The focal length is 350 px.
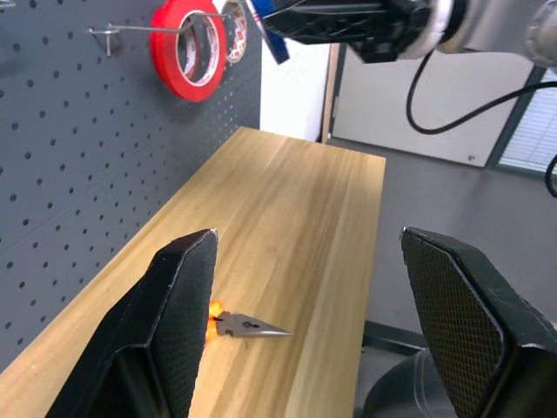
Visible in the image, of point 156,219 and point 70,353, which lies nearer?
point 70,353

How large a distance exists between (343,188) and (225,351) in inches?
12.70

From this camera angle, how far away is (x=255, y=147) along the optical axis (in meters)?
0.622

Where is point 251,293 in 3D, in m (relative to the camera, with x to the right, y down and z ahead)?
(-0.030, 0.088, 0.368)

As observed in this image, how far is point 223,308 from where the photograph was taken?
1.113 feet

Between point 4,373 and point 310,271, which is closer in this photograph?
point 4,373

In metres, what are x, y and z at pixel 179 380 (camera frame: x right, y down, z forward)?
(-0.021, 0.035, 0.070)

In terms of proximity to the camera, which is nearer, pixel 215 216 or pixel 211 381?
pixel 211 381

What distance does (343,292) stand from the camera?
381 millimetres

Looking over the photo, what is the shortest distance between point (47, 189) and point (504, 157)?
204.6 cm

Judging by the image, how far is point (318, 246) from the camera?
435 mm

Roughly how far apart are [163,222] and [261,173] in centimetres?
18.3

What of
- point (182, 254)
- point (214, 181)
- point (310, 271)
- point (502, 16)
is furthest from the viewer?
point (214, 181)

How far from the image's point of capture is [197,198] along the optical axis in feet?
1.599

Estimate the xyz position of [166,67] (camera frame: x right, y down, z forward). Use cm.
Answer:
(-12.0, -15.3, 36.2)

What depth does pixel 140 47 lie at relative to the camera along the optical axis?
1.122 feet

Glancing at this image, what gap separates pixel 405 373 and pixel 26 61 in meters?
0.509

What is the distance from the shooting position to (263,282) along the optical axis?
0.380 metres

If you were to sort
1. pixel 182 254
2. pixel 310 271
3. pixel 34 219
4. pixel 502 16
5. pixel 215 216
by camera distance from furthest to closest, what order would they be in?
pixel 215 216, pixel 310 271, pixel 34 219, pixel 502 16, pixel 182 254

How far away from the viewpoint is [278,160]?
59.5 cm

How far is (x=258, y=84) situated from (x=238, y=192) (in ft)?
1.077

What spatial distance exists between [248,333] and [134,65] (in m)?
0.286

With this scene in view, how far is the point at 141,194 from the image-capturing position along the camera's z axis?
0.412m
